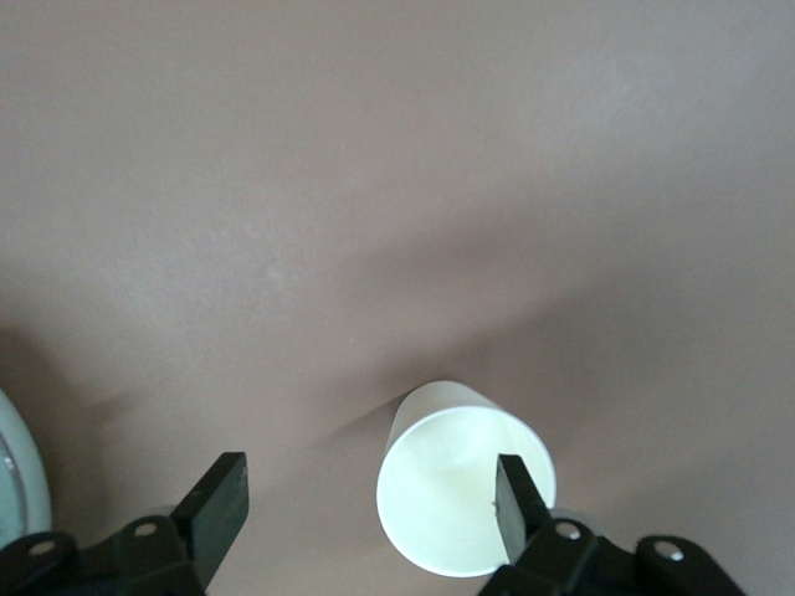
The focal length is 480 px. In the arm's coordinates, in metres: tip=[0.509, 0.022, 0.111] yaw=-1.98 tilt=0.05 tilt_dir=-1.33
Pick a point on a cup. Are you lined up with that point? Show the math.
Cup: pixel (445, 540)
Going straight down, the gripper lands at: (376, 397)
Offset right in the picture ≈ 0.030 m
Offset up in the picture ≈ -0.050 m
Picture right, in the arm's axes = (cos(yaw), sin(yaw)) = (cos(-1.98), sin(-1.98)) = (-0.398, -0.917)
Picture up, in the arm's axes = (-sin(yaw), cos(yaw)) = (0.917, -0.398)
Move = offset right * picture right + offset up * picture up = 0.030 * (-0.398, -0.917) + (-0.050) * (0.917, -0.398) = (-0.058, -0.008) m
New position = tip + move = (0.509, 0.022) + (-0.058, -0.008) = (0.451, 0.014) m
Length of the move = sqrt((-0.058)^2 + (-0.008)^2) = 0.059 m
Lined up (within 0.02 m)? 0.059 >= 0.02, so no
